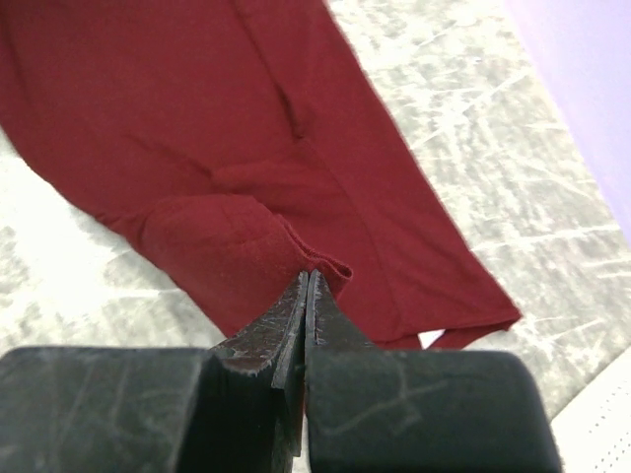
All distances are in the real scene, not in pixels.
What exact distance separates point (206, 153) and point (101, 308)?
0.547 ft

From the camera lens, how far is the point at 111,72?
1.204 feet

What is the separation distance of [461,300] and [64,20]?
18.77 inches

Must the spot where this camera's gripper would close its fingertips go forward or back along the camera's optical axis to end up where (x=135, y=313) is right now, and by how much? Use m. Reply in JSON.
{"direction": "forward", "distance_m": 0.183}

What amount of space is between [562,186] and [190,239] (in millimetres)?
484

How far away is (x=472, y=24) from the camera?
517 mm

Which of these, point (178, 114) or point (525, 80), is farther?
point (525, 80)

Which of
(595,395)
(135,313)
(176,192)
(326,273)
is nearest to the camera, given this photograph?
(326,273)

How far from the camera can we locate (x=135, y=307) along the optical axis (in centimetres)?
33.3

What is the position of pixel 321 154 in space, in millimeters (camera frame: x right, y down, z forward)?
(-2, -83, 403)

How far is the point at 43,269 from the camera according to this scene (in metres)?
0.32

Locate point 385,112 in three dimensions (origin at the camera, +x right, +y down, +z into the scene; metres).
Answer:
(0.069, -0.137, 0.437)

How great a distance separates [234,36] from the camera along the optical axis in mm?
414

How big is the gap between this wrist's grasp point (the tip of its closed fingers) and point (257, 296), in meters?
0.04

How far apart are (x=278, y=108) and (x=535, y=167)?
0.33 m

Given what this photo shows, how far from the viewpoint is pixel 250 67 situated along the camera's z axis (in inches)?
16.16

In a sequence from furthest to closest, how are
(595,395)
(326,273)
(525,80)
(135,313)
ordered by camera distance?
(525,80) > (595,395) > (135,313) > (326,273)

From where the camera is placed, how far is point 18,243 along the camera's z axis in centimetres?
31.9

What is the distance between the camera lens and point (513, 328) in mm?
431

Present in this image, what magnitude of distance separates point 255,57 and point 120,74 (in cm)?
13.5

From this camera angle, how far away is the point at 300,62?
414mm

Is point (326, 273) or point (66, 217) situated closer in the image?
point (326, 273)

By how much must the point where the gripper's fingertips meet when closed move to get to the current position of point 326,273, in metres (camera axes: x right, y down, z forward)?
(0.007, -0.003, 0.006)

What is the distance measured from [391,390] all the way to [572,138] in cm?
60.9

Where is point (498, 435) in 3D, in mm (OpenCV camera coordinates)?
(13, 15, 30)

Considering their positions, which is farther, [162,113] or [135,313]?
[162,113]

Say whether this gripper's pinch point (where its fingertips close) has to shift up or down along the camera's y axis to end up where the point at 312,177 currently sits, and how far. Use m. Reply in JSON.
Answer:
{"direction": "up", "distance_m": 0.076}
